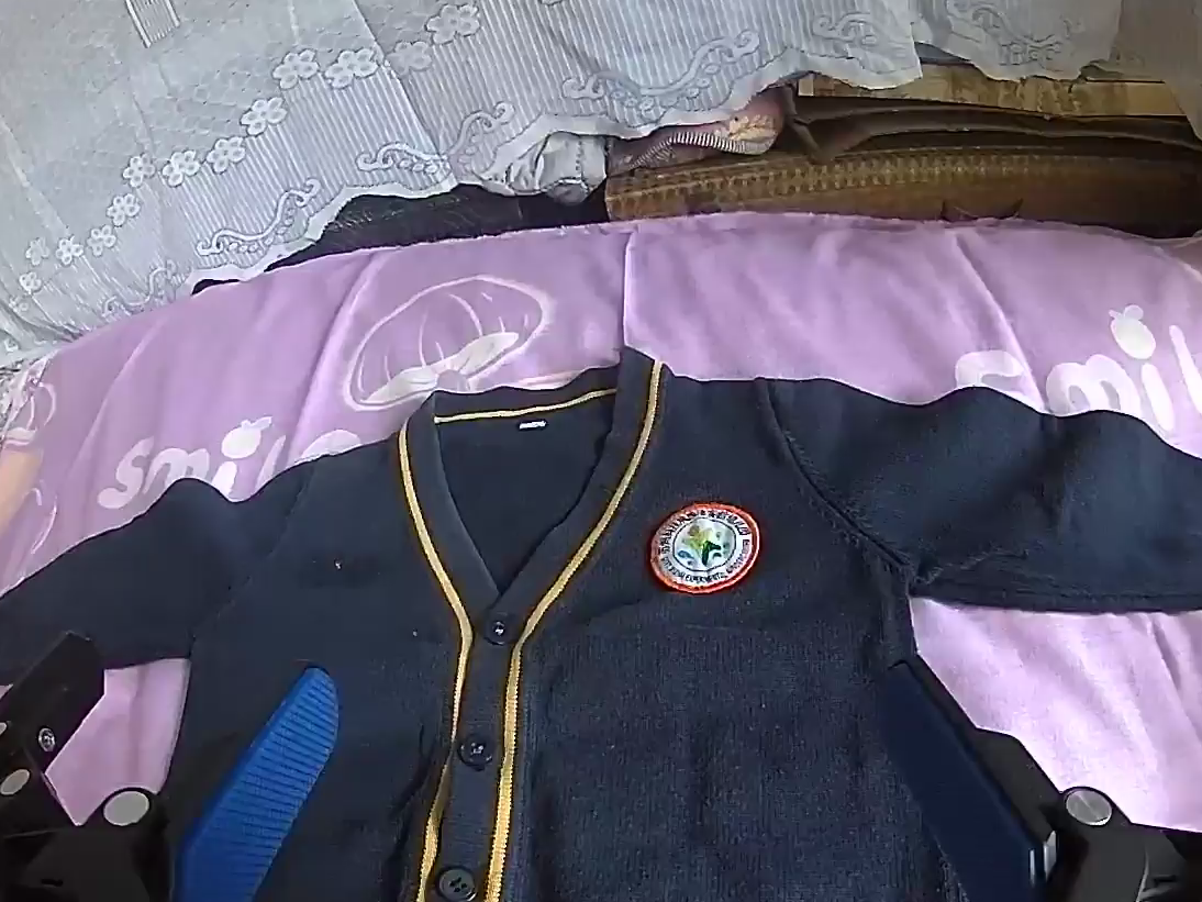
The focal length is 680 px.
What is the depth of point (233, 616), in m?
0.322
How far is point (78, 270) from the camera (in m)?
0.630
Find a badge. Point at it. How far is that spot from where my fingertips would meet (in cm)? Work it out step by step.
Where the fingertips would meet: pixel (618, 661), depth ~ 12.9 cm
Badge: pixel (704, 553), depth ~ 30.1 cm
Ahead = object depth - fingertip depth = 30.1 - 12.9 = 17.2 cm
Right of the fingertips ~ 4.0 cm
Down from the fingertips ~ -0.1 cm
Total distance = sqrt(ahead**2 + right**2 + down**2) = sqrt(17.2**2 + 4.0**2 + (-0.1)**2) = 17.7 cm
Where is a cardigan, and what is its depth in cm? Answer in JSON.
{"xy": [748, 770], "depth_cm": 22.8}
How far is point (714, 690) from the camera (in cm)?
25.3
